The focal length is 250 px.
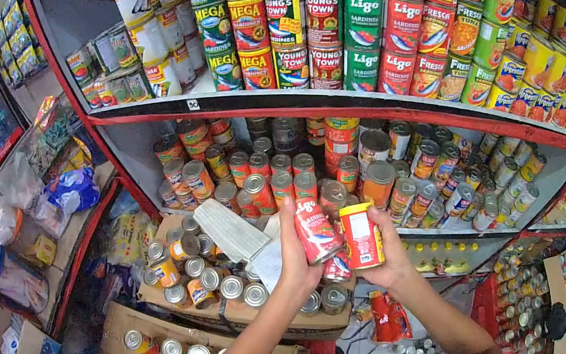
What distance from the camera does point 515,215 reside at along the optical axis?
1.711ft

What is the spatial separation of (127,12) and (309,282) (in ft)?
1.566

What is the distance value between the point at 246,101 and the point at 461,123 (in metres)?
0.362

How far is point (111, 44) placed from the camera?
0.327 m

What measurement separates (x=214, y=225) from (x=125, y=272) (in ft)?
1.435

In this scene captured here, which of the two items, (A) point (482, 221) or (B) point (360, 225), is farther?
(A) point (482, 221)

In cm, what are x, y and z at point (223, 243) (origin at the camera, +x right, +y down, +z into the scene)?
(-13.6, 15.1, 55.6)

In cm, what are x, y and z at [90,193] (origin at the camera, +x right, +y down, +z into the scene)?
(-48.6, 3.5, 50.2)

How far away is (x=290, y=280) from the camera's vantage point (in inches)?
12.03

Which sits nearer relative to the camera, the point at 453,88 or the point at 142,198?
the point at 453,88

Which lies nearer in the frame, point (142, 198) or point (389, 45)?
point (389, 45)

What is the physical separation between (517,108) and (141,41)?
0.649 meters

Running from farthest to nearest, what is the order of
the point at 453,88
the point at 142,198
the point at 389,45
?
the point at 142,198 → the point at 453,88 → the point at 389,45

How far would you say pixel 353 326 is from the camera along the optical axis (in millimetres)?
1152

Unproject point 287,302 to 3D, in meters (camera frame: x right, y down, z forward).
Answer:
(0.005, 0.161, 0.299)

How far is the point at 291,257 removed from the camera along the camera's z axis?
313 millimetres

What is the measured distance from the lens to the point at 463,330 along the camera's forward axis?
0.825 ft

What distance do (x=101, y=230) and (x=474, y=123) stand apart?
1155 mm

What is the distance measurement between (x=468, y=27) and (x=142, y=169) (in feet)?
2.646

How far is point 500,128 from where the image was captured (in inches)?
12.50

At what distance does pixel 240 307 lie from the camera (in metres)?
0.492

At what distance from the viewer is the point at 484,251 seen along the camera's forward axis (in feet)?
2.502

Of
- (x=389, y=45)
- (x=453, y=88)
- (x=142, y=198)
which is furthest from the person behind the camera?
(x=142, y=198)
